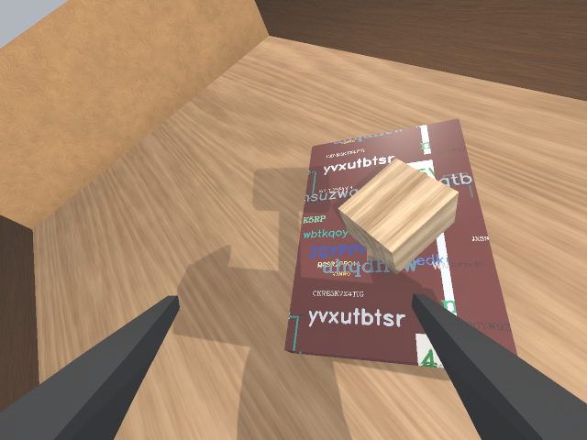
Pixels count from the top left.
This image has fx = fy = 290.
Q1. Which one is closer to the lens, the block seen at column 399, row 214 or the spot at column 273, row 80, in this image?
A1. the block seen at column 399, row 214

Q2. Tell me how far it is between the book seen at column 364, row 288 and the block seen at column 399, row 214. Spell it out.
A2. seven centimetres

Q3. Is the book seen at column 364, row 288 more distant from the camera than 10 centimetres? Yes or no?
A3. yes

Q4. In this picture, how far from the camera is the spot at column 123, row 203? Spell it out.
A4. forty-six centimetres

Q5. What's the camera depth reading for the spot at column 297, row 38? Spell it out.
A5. two hundred three centimetres

